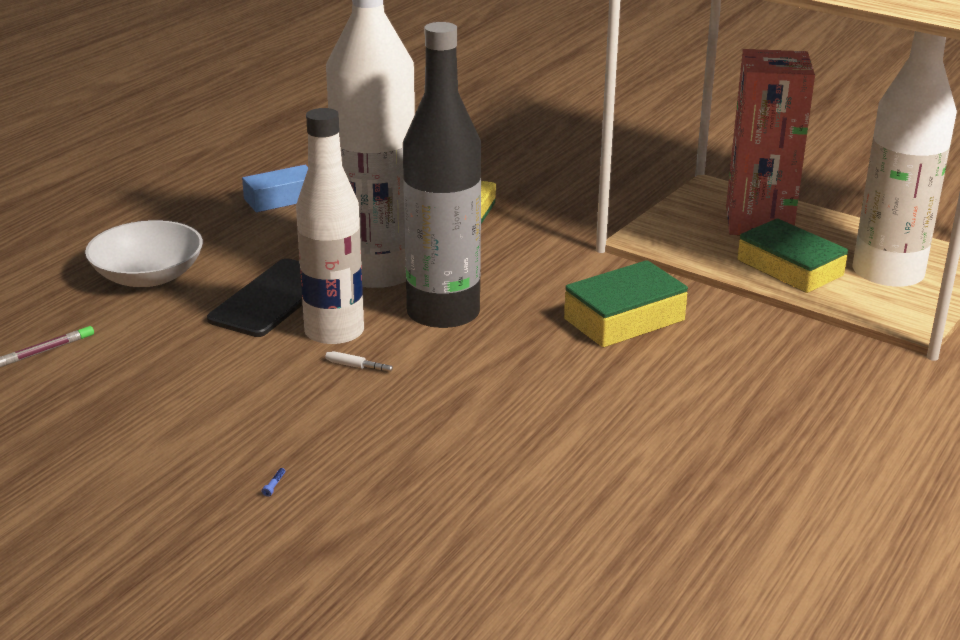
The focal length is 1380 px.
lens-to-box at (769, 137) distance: 4.9 ft
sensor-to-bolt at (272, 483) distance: 3.8 ft
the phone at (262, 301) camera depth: 4.7 ft
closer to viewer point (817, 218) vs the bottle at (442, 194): The bottle at (442, 194)
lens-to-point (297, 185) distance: 5.3 ft
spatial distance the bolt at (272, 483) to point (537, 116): 2.9 ft
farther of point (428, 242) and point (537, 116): Point (537, 116)
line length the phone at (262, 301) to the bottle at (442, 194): 0.8 ft
